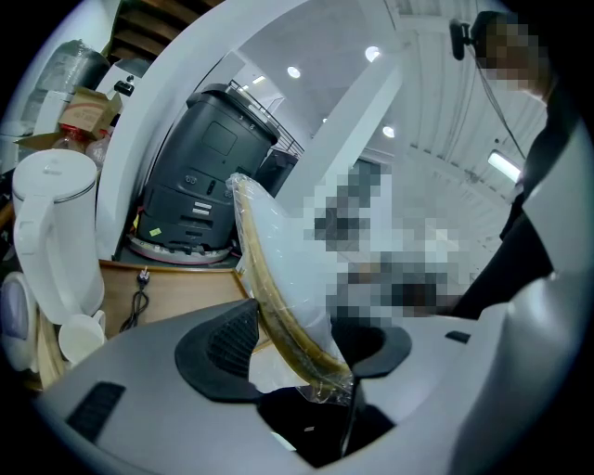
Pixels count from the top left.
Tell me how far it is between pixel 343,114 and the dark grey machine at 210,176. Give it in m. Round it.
0.88 m
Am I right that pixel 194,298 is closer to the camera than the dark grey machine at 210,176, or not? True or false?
True
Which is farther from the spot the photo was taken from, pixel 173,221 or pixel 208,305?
Pixel 173,221
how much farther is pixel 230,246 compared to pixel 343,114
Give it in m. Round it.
0.44 m
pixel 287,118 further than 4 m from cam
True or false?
True
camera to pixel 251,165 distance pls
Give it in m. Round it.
0.79 m
